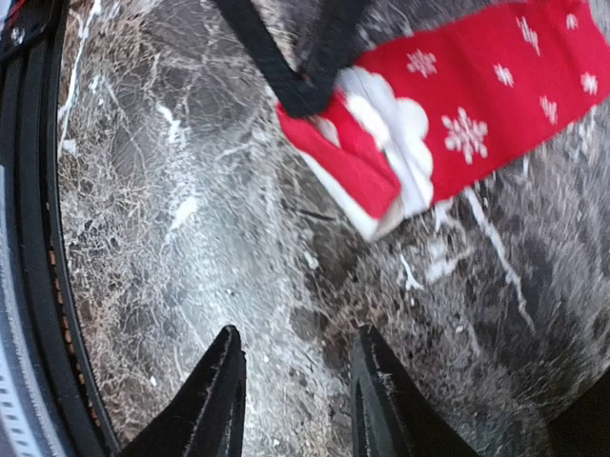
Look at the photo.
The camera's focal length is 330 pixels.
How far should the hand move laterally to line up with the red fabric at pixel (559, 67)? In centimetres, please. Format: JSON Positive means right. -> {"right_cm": 14.9}
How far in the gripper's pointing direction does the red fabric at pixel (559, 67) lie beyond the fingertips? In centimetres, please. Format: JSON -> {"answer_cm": 11.2}
